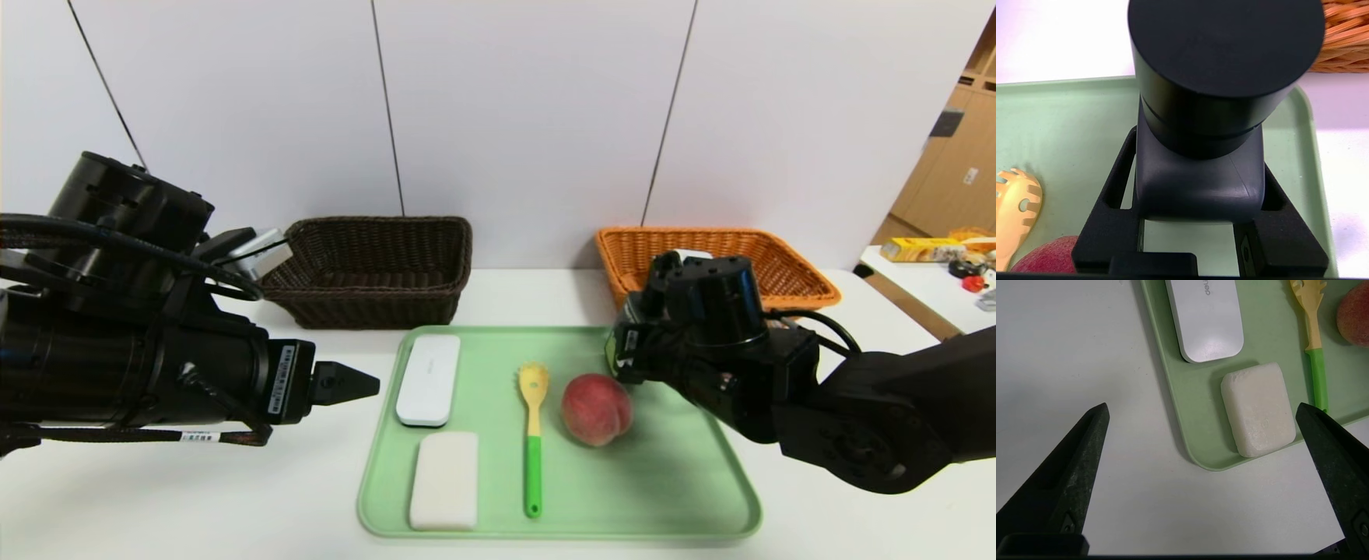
Please tell me whether the black pump bottle near [1222, 50] or the spot at [1341, 178] is farther from the camera. Tell me briefly.
The spot at [1341, 178] is deeper.
What's the 3D distance the spot at [1332, 92] to the black pump bottle near [1222, 50]? Tell me briefly.
It comes to 192 millimetres.
How far is the spot at [1332, 92] from me, looking through this camera? Tell me briefly.
207 millimetres from the camera.
What's the distance between the spot at [1124, 86] and the spot at [1303, 147]? Tell me briefly.
Best guess: 148 millimetres.
What's the straight distance from the spot at [1320, 104] over to the spot at [997, 29]? Tell me briefly.
Best guess: 332 millimetres.
Report the depth value at the spot at [1320, 104]. Tell me briefly.
That's 204 millimetres.
